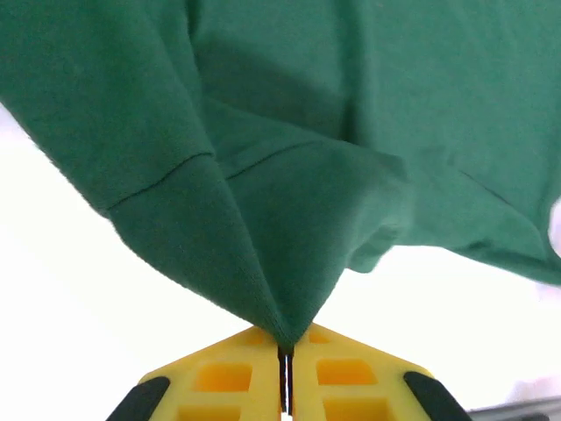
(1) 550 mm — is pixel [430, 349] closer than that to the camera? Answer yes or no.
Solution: Yes.
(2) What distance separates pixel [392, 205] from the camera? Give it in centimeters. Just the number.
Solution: 24.4
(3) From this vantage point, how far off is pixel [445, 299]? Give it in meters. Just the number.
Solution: 0.356
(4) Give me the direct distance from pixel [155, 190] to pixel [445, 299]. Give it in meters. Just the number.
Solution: 0.326
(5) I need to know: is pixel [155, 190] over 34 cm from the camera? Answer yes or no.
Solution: No.
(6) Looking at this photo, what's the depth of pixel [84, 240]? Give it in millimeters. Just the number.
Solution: 188
